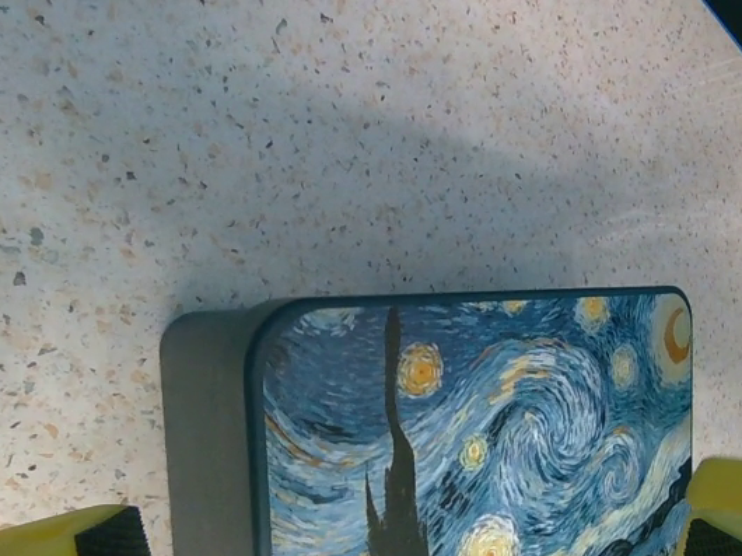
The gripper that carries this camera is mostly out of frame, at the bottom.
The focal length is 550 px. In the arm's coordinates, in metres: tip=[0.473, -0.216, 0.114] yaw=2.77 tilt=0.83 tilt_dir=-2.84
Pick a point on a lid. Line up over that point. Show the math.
Lid: pixel (485, 476)
Spot straight below the gripper: (330, 501)
Error right in the picture ≈ 0.044 m
Error up in the picture ≈ -0.002 m
Picture right, in the arm's axes = (cos(yaw), sin(yaw)) = (cos(2.77), sin(2.77)) = (-0.932, 0.363)
Picture up, in the arm's axes = (-sin(yaw), cos(yaw)) = (-0.363, -0.932)
Move = error right · picture right + error up · picture up = 0.044 · (-0.932, 0.363) + (-0.002) · (-0.363, -0.932) = (-0.040, 0.018) m
Goal = tip + move = (0.473, -0.216) + (-0.040, 0.018) = (0.433, -0.198) m
Length of the move = √((-0.040)² + 0.018²) = 0.044 m
Lined up before moving (within 0.02 m)? 0.044 ≥ 0.02, so no
